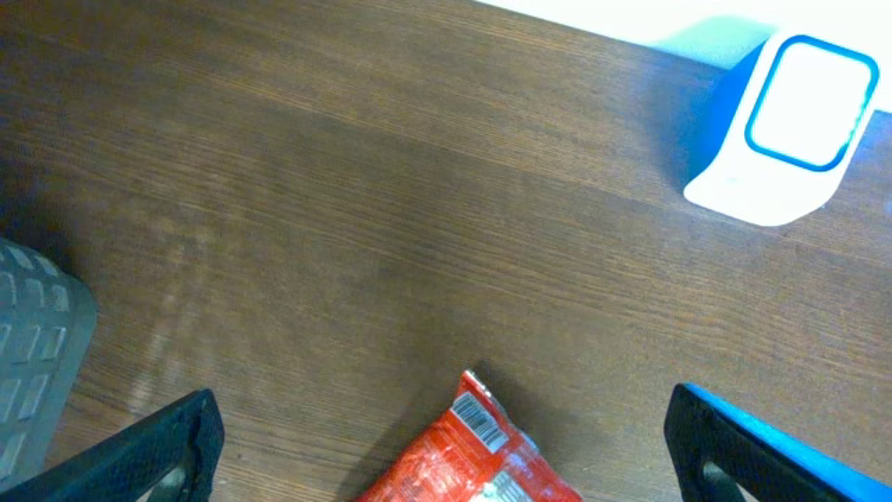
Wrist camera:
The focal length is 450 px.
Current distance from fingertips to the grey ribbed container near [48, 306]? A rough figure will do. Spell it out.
thirty-two centimetres
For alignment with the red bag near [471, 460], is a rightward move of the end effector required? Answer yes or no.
yes
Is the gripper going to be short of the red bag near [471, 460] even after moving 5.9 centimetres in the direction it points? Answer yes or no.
yes
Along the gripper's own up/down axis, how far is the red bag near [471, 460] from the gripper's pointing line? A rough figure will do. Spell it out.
eighteen centimetres down
